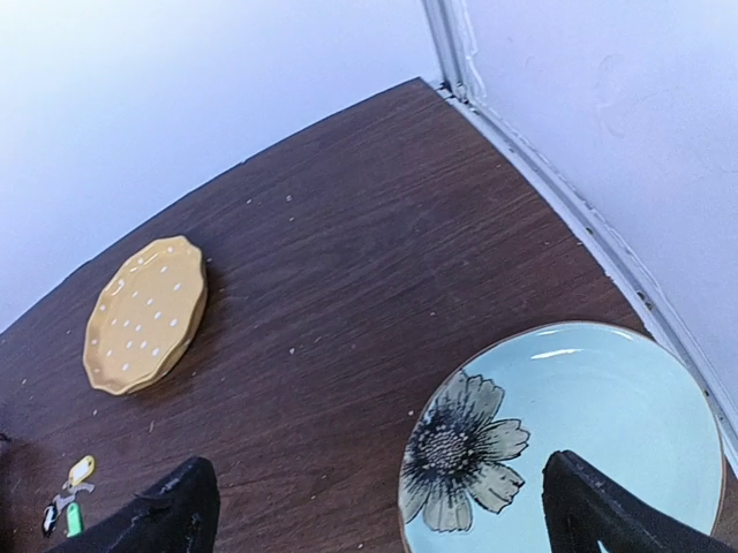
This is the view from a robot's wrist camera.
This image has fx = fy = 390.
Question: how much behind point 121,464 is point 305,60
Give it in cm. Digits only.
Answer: 13.9

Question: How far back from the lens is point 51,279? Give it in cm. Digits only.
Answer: 52.3

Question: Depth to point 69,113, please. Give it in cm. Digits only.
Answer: 36.7

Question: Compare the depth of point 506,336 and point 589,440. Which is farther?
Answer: point 506,336

